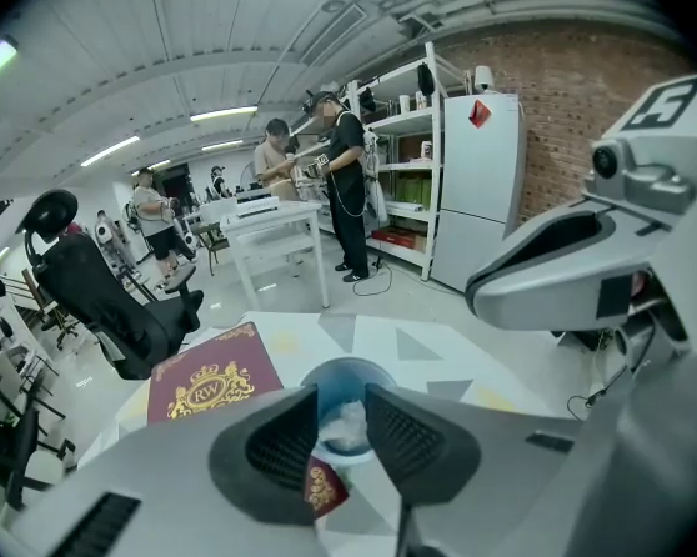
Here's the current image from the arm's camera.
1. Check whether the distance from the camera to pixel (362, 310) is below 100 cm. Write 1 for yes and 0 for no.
0
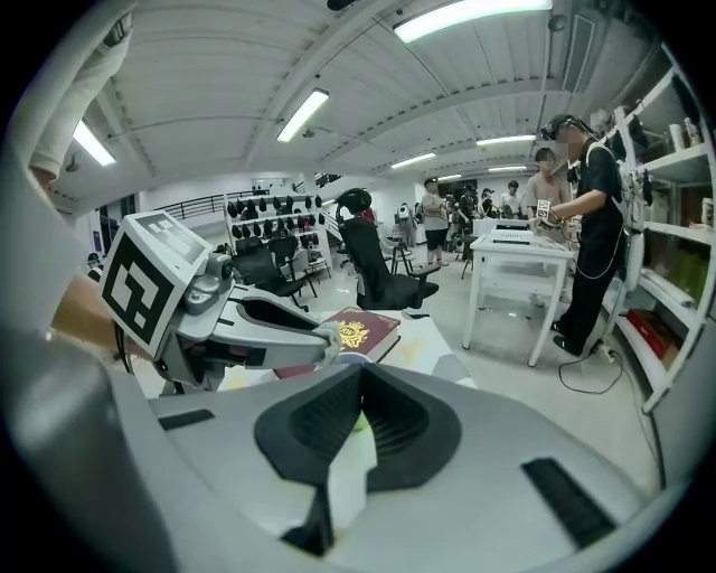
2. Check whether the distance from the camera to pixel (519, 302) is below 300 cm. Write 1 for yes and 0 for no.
1
